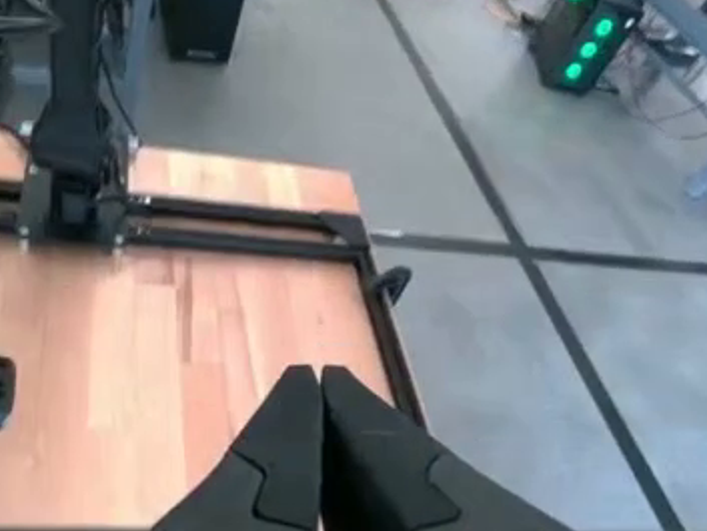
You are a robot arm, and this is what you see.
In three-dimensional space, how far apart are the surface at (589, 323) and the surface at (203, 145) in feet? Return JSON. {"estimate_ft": 4.9}
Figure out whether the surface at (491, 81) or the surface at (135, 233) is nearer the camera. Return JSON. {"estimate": "surface at (135, 233)"}
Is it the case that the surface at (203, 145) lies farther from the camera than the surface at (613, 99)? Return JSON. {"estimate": false}
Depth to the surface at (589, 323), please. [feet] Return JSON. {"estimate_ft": 7.9}
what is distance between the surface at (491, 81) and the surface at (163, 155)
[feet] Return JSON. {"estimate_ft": 9.4}
